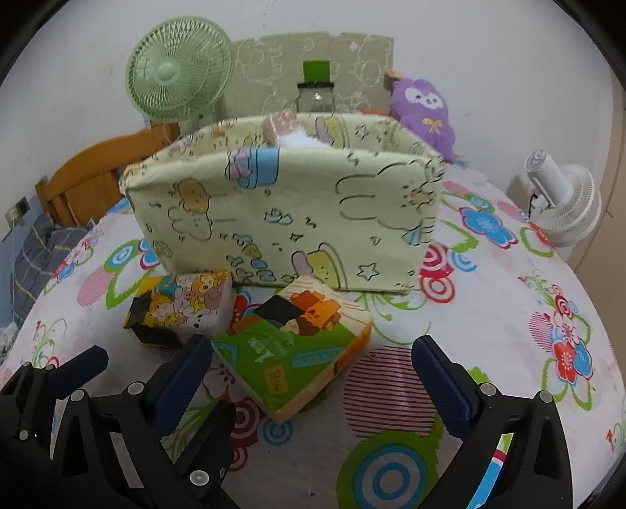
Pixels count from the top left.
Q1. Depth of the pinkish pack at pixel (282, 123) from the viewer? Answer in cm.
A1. The pinkish pack at pixel (282, 123) sits about 20.0 cm away.

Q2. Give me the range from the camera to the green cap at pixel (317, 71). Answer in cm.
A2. I'd estimate 33.5 cm.

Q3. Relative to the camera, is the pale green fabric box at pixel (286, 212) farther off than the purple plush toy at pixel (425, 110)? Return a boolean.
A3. false

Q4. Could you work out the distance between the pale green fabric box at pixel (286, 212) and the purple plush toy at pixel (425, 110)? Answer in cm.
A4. About 45.4 cm apart.

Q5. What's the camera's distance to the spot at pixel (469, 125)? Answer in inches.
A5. I'd estimate 18.3 in.

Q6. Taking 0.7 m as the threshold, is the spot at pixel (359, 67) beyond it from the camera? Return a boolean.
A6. false

